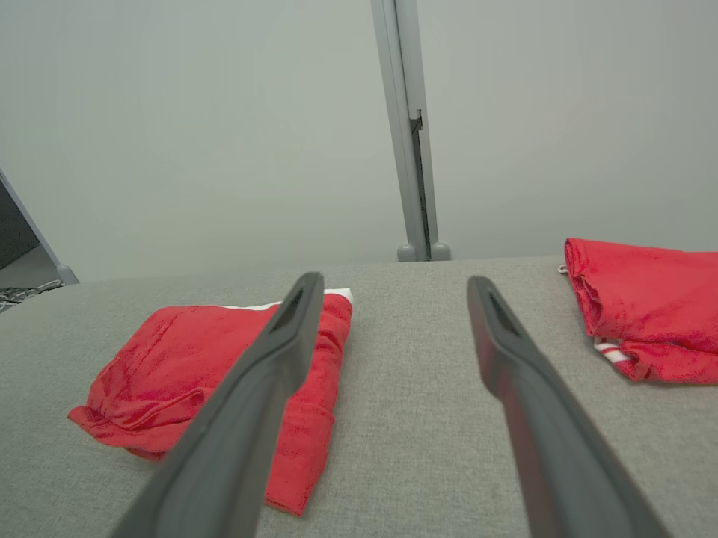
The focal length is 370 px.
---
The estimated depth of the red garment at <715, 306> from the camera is 0.247 m.
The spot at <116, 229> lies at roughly 0.963 m from the camera.
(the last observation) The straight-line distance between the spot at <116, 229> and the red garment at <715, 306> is 1.135 m.
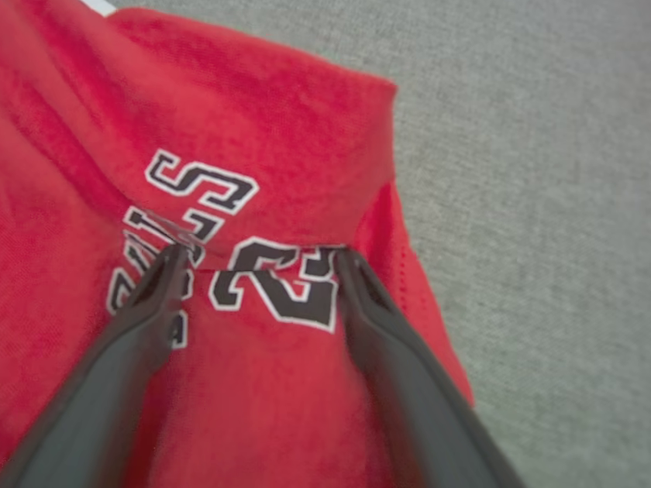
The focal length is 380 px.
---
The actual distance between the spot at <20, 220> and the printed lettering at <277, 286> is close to 0.069 m.
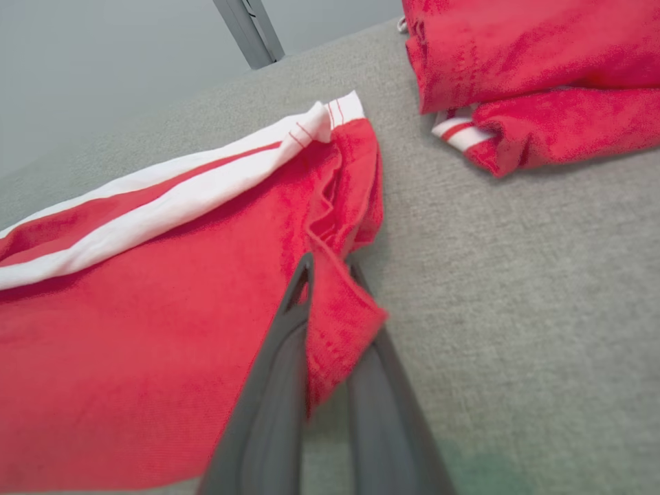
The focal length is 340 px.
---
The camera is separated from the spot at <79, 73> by 0.556 m.
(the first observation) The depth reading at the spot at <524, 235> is 0.684 m.
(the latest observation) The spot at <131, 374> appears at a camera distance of 0.113 m.
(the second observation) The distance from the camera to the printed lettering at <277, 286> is 0.091 m.
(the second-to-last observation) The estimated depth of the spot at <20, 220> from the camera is 0.087 m.
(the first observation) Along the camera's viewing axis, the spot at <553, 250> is 0.683 m out.
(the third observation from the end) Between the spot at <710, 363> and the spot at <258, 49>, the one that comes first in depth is the spot at <710, 363>.
